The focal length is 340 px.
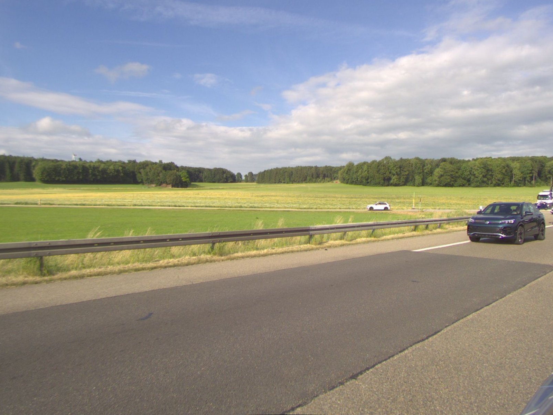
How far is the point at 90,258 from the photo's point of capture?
12109 millimetres

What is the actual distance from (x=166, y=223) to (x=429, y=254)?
118 feet

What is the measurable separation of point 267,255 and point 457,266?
5077 millimetres

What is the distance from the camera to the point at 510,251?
1060cm

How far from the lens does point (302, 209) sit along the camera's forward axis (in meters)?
67.8

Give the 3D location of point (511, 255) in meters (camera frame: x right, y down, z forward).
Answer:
(6.90, 1.35, 9.86)

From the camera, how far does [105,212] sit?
63694 mm

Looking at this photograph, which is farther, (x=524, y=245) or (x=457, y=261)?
(x=524, y=245)

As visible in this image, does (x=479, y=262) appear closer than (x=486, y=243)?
Yes

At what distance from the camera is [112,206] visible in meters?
76.2

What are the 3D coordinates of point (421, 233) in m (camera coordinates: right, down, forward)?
(7.13, 1.22, 16.69)

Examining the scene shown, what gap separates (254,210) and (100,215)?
88.8 ft

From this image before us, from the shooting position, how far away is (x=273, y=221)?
44.3 metres

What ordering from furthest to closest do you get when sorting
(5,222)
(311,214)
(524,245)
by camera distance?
(311,214) → (5,222) → (524,245)

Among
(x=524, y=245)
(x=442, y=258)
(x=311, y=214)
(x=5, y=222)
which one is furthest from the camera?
(x=311, y=214)

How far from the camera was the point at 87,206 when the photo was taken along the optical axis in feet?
253

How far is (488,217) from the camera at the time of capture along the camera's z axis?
13.3m

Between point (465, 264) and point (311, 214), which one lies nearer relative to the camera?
point (465, 264)

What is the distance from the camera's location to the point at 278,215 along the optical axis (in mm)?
56505

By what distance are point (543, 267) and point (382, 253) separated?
4017mm

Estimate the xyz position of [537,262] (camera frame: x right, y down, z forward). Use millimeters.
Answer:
(6725, 1367, 8643)

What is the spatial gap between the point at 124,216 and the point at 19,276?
5181 cm

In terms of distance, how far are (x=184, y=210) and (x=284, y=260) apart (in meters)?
63.4
